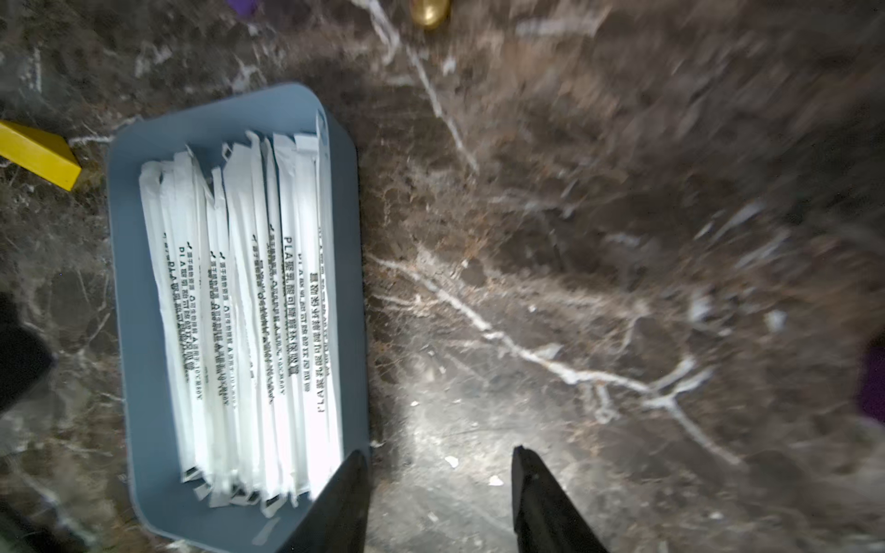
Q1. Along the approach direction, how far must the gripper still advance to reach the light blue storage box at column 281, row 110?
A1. 152 mm.

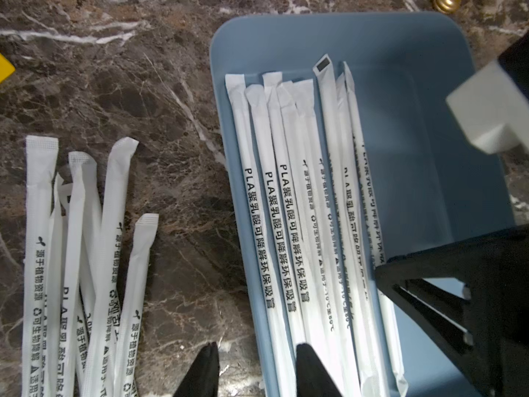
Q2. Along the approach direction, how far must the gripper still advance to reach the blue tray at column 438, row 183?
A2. 131 mm.

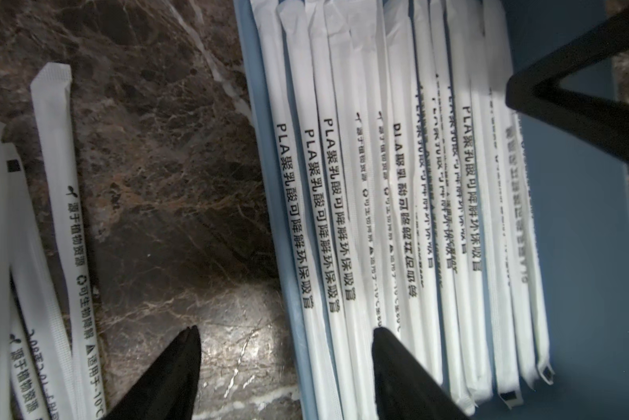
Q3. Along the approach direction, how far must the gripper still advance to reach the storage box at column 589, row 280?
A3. 47 mm.

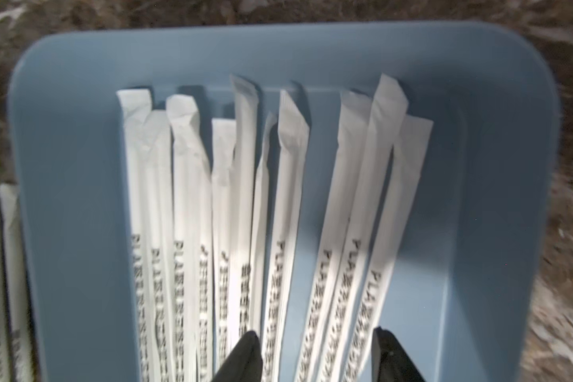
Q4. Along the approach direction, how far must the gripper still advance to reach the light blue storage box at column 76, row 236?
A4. 33 mm.

